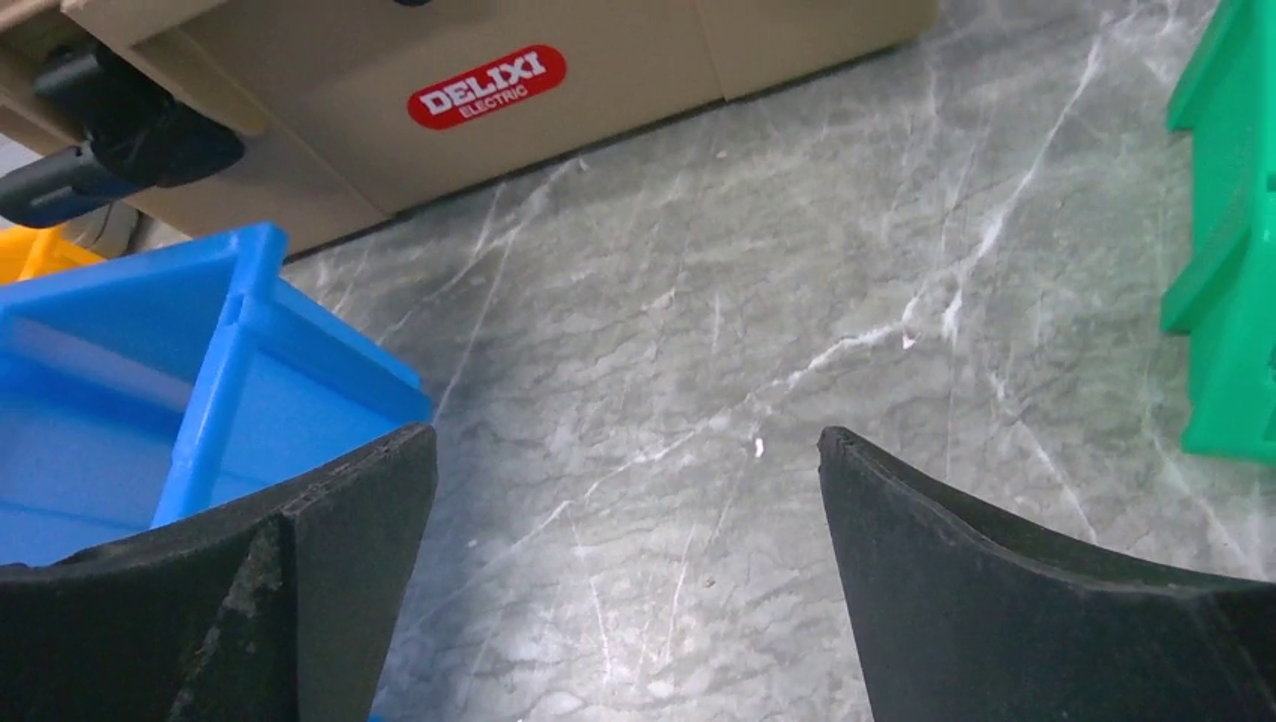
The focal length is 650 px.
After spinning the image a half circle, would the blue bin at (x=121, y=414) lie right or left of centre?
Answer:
right
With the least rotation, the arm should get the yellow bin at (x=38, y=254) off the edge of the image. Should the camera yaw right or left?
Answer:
right
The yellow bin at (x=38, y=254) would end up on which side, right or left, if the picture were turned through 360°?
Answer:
left
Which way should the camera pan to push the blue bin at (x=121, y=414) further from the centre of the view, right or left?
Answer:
right
